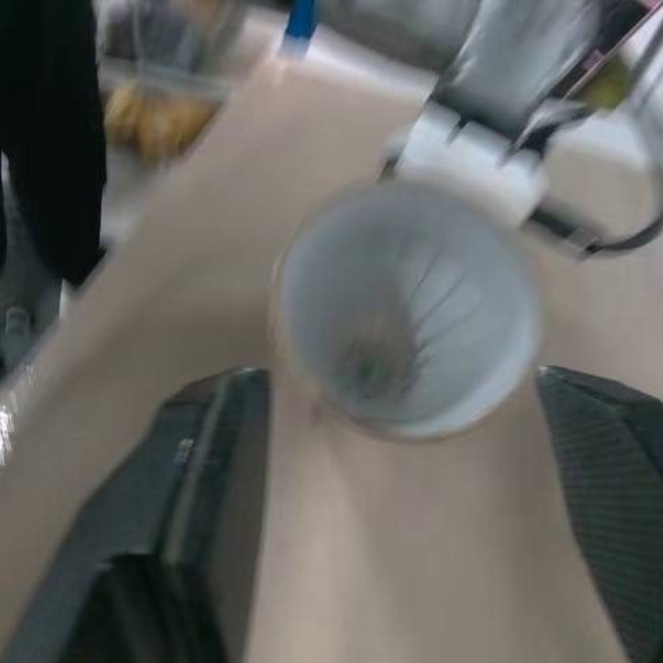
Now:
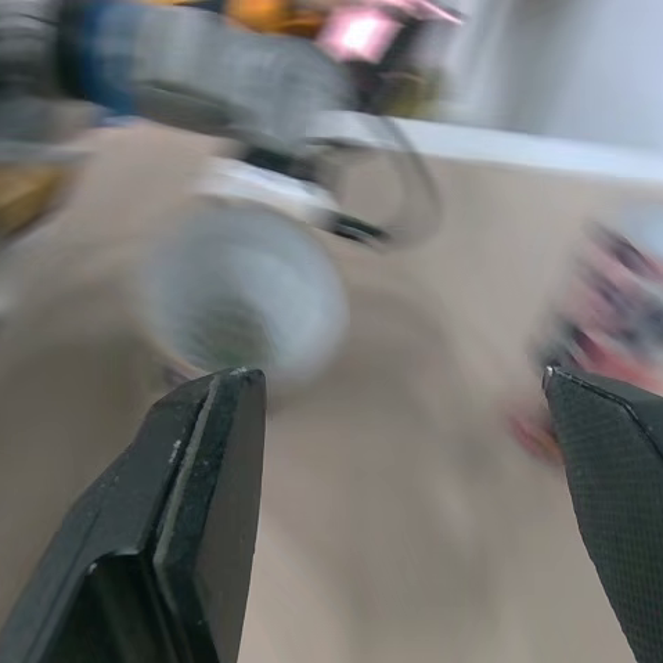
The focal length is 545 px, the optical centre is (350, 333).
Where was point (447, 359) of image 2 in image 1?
hidden
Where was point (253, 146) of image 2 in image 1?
[471, 107]
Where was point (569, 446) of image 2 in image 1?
on the gripper
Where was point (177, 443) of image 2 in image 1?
on the gripper
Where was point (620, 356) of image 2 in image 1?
out of view
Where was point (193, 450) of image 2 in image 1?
on the gripper
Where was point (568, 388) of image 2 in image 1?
on the gripper
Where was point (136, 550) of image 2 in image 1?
on the gripper
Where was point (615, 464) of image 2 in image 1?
on the gripper
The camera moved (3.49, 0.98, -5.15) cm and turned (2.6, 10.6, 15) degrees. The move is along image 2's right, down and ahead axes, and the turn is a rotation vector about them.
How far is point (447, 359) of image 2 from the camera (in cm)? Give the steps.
Same point in image 1: hidden, so can't triangulate
Estimated depth ≈ 36.9 cm
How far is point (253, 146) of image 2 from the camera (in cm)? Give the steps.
Same point in image 1: (471, 107)
Lens distortion: small
Corrected for the turn = (471, 107) rotated by (-2.6, -10.6, -15) degrees = (311, 128)
Disparity in x = 311 − 253 = 58 px
Pixels from centre = 311 − 350 = -39 px
Depth = (focal length × move right − pixels from centre × move ahead) ÷ disparity = (545 × 3.49 − (-39) × (-5.15)) ÷ 58 = (1902.05 − 200.85) ÷ 58 = 1701.2 ÷ 58 = 29.3 cm
